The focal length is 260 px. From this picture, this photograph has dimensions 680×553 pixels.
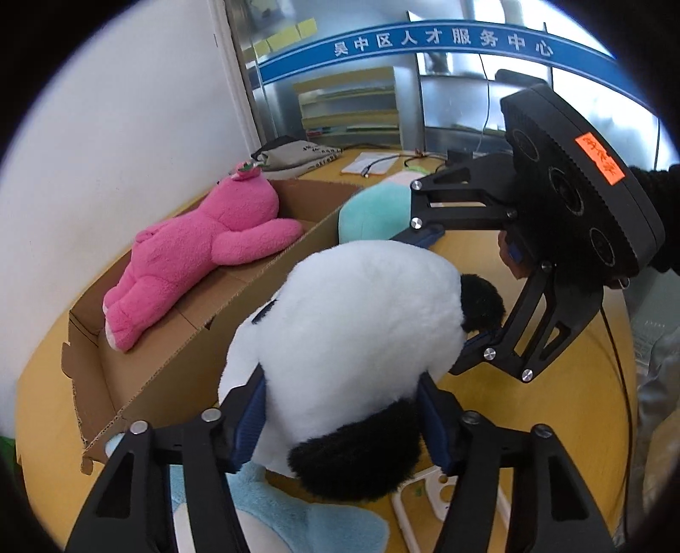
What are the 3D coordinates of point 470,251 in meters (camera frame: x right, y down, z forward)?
(0.176, -0.056, 0.320)

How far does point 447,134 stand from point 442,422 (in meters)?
0.80

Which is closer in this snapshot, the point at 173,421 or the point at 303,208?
the point at 173,421

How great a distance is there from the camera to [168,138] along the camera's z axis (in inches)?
24.17

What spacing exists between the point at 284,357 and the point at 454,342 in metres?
0.08

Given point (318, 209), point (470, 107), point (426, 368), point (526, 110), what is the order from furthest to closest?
point (470, 107), point (318, 209), point (426, 368), point (526, 110)

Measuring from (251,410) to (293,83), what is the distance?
1056 mm

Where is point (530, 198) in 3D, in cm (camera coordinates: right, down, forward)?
(10.6, -5.2, 11.0)

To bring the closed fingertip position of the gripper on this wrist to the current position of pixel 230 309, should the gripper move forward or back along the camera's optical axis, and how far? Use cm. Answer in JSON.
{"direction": "forward", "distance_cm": 6.8}

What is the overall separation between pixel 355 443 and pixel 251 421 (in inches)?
1.57

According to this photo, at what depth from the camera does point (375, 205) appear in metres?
0.24

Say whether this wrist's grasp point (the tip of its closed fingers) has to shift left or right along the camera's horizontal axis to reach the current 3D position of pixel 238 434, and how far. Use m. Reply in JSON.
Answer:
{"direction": "left", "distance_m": 0.032}

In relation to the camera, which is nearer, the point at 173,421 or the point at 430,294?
the point at 430,294

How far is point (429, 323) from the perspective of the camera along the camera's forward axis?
107 millimetres

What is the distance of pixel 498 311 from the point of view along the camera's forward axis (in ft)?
0.40

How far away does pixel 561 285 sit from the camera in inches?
4.11

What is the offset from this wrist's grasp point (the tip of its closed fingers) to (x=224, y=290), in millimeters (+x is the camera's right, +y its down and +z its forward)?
(-159, -37, 201)

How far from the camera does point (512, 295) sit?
0.832 feet

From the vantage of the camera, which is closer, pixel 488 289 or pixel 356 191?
pixel 488 289

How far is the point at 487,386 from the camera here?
18.8 cm

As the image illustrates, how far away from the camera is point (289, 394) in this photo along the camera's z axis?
0.10 metres

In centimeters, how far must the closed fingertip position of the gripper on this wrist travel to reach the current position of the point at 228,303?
11.4

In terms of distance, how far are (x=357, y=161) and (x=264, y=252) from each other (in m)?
0.46

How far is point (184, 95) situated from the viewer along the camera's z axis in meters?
0.58

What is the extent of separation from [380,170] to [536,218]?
1.740 ft

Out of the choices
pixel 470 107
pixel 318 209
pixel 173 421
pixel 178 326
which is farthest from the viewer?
pixel 470 107

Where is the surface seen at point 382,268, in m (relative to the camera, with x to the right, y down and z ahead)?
(0.018, -0.010, 0.110)
